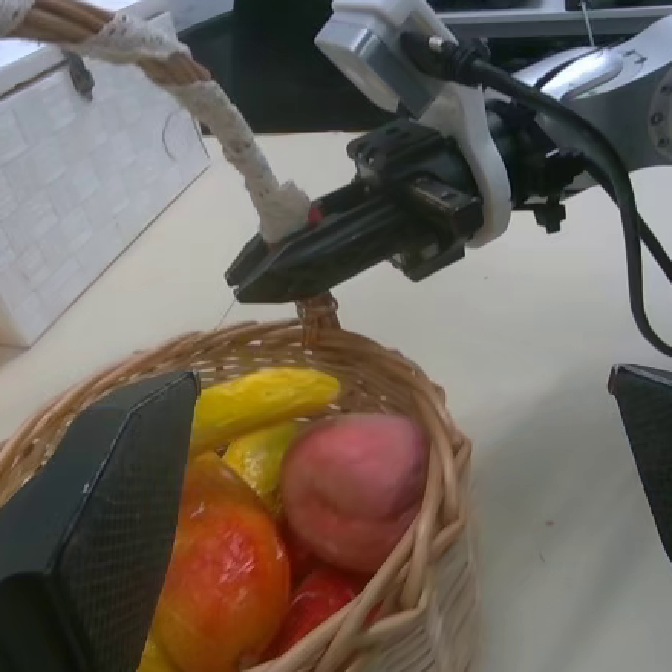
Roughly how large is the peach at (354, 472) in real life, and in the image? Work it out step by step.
True size: about 5.9 cm
Opposite edges: (354, 414), (354, 571)
Apparent size = 571 - 414 = 157 px
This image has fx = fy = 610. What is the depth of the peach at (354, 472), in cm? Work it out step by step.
Depth = focal length * true size / apparent size = 610 * 5.9 / 157 = 22.9 cm
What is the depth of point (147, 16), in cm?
60.8
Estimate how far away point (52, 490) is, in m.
0.064
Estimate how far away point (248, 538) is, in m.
0.215
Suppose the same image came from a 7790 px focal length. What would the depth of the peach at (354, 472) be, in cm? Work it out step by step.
Depth = focal length * true size / apparent size = 7790 * 5.9 / 157 = 292.7 cm
